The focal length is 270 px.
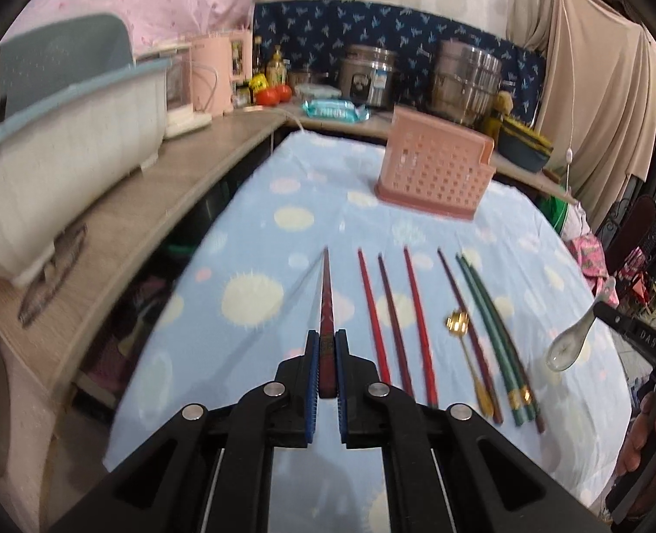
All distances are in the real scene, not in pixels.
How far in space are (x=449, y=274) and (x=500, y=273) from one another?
98mm

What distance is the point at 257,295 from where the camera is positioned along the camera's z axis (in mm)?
258

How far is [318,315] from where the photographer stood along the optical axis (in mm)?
251

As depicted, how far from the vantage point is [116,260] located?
0.204 metres

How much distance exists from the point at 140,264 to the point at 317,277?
0.191 meters

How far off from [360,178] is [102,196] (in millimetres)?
436

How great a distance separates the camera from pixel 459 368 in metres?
0.223

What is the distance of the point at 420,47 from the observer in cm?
85.9

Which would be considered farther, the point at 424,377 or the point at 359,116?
the point at 359,116

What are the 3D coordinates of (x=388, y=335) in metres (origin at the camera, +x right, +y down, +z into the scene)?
(0.058, 0.065, 0.245)

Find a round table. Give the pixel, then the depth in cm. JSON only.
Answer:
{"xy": [248, 230], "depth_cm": 32.5}

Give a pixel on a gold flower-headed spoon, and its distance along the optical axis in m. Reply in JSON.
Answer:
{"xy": [458, 323], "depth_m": 0.254}

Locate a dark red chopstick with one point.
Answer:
(326,299)

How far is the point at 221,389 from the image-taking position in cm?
18.7

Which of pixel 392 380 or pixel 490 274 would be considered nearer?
pixel 392 380

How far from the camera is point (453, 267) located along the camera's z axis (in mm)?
326

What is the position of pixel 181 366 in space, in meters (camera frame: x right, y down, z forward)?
(-0.127, 0.086, 0.194)

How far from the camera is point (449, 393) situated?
0.205 meters

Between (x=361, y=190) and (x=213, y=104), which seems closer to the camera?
(x=361, y=190)

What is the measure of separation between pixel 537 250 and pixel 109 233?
67.4 cm
